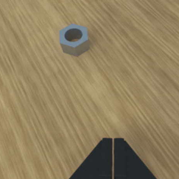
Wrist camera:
In the approach direction, what's the distance between the fingertips and the nut located at (72, 35) (mm)?

approximately 91 mm

Do I correct left or right to get aligned with the nut located at (72, 35)?

left

In the wrist-mounted camera's frame, is an up or a down shift needed to point at the nut located at (72, 35)?

up

